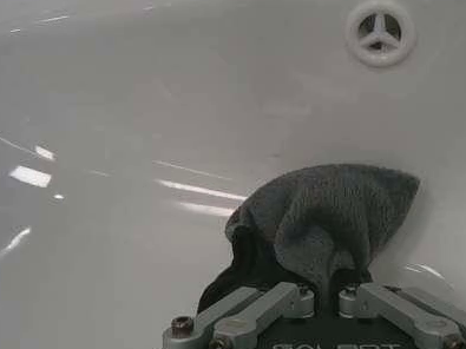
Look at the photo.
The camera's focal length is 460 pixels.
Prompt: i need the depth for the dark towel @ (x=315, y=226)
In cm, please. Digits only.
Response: 17.9

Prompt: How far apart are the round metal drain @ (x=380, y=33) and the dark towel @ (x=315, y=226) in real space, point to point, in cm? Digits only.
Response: 8.4

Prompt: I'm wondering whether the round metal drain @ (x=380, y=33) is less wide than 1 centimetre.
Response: no

